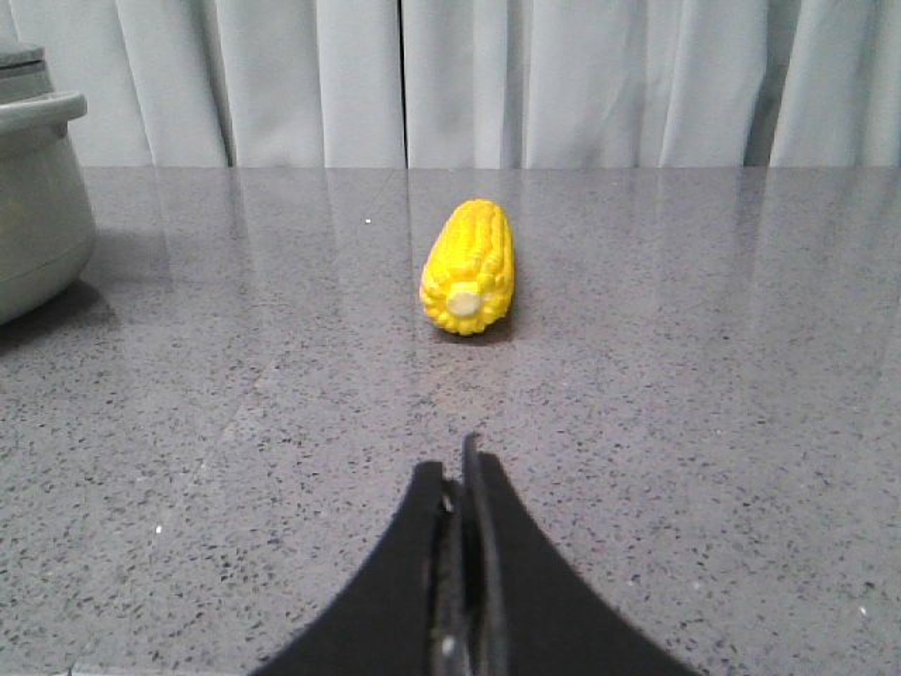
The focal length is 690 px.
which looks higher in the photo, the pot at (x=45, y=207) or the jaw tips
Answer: The pot at (x=45, y=207)
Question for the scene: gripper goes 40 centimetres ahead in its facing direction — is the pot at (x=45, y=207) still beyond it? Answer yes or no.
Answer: No
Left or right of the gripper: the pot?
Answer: Left
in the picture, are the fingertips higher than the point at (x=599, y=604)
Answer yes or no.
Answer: Yes
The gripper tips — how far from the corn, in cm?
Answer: 24.5 centimetres
